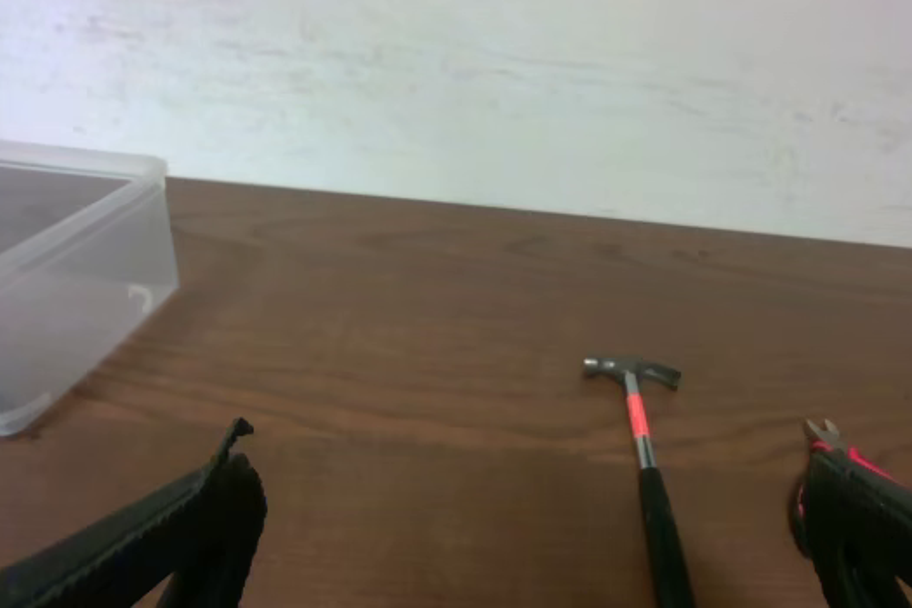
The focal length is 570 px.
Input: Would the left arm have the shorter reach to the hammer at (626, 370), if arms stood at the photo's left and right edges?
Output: no
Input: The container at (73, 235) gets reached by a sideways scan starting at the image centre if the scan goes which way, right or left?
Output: left
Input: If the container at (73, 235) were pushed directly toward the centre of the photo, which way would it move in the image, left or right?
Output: right
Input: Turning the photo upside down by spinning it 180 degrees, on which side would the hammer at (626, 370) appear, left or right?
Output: left
